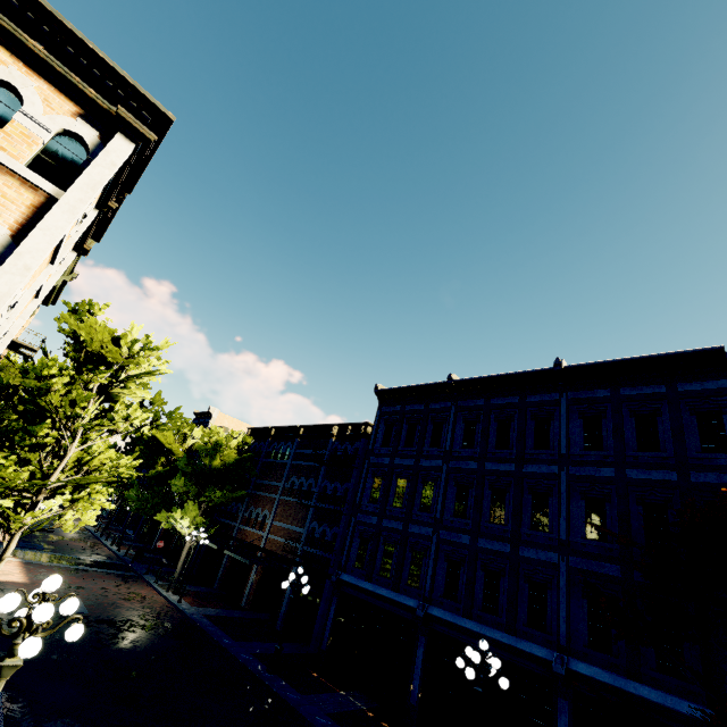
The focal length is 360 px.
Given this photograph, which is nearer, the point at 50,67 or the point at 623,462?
the point at 50,67

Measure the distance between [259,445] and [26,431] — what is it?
1948 centimetres

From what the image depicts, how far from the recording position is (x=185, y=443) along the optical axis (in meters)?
32.2

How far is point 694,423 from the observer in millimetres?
11633

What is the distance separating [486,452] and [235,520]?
21.2 meters

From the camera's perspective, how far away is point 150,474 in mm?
28344

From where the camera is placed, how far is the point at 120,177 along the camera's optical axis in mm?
8117

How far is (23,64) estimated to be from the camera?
6039 millimetres

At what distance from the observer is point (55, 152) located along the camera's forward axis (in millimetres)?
6320

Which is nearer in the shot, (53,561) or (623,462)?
(623,462)

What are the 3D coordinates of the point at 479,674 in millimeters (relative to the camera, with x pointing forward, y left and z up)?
(9766, -3128, -8347)

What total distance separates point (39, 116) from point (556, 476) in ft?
55.0

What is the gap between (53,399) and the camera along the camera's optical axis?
1184 centimetres

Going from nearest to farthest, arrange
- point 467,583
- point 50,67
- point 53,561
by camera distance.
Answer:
point 50,67, point 467,583, point 53,561

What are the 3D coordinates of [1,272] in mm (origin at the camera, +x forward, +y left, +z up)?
(5375, 5350, 1352)

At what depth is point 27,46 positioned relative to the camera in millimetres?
5984

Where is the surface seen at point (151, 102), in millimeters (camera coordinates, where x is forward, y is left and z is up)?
(7102, 4139, 5093)

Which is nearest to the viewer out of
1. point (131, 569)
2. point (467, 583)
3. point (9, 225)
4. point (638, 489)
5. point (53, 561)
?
point (9, 225)

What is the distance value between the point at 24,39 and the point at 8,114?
1.26 m

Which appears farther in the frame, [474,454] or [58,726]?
[474,454]

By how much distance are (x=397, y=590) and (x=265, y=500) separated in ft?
46.4

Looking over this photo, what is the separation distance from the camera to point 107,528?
3691 cm

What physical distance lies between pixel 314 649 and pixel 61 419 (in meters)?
15.5
